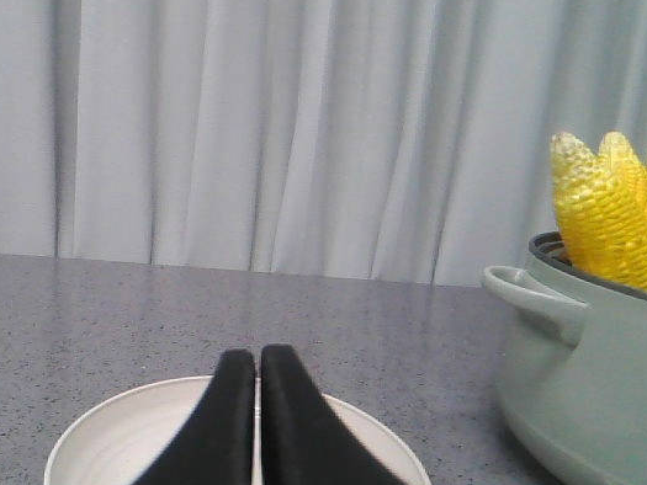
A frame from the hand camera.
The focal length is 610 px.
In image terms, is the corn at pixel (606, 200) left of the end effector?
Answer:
No.
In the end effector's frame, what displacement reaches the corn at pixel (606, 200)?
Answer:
7.5 inches right / 1.2 inches down / 8.3 inches forward.
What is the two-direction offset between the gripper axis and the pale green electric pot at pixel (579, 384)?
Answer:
6.9 inches right / 4.9 inches down.
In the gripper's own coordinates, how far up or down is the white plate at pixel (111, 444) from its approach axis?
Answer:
6.3 inches down.
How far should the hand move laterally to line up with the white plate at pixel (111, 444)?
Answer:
3.0 inches left.
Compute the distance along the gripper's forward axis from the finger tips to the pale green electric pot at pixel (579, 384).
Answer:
6.8 inches.
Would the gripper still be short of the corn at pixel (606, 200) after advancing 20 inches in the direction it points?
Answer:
No.
